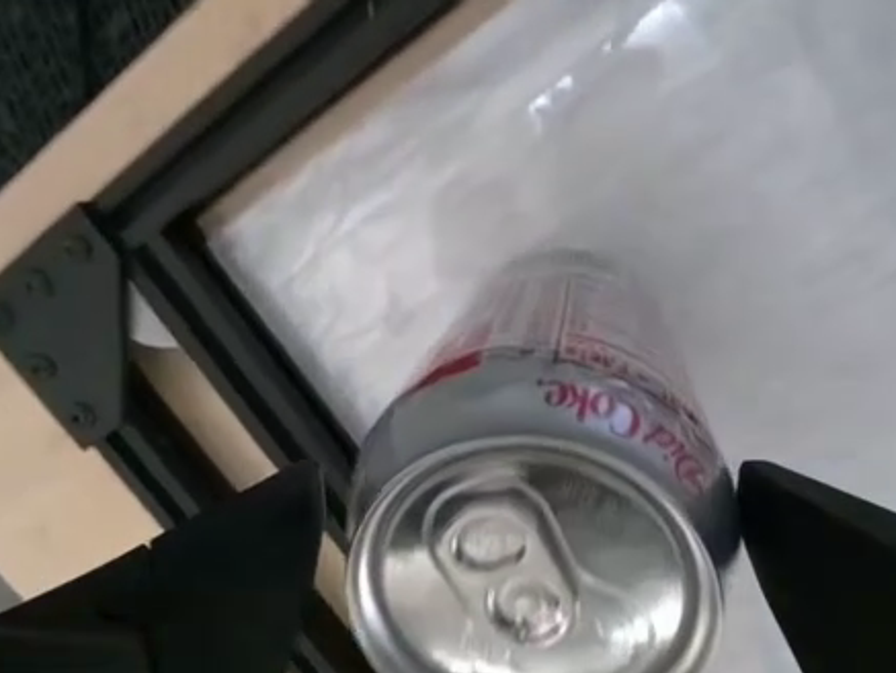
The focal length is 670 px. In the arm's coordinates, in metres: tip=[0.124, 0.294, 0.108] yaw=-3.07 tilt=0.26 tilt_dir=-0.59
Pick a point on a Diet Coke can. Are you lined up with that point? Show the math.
Diet Coke can: pixel (530, 555)
Where the gripper would land: (531, 491)
Gap right in the picture ≈ 0.002 m
Gap up in the picture ≈ -0.001 m
Picture right, in the arm's axes = (cos(yaw), sin(yaw)) = (cos(-3.07), sin(-3.07)) = (-0.997, -0.072)
Picture up, in the arm's axes = (-sin(yaw), cos(yaw)) = (0.072, -0.997)
Move = gap right × picture right + gap up × picture up = 0.002 × (-0.997, -0.072) + (-0.001) × (0.072, -0.997) = (-0.002, 0.001) m
New position = tip + move = (0.124, 0.294) + (-0.002, 0.001) = (0.122, 0.295) m
Distance to move = √((-0.002)² + 0.001²) = 0.002 m
Lined up (within 0.02 m)? 0.002 < 0.02, so yes
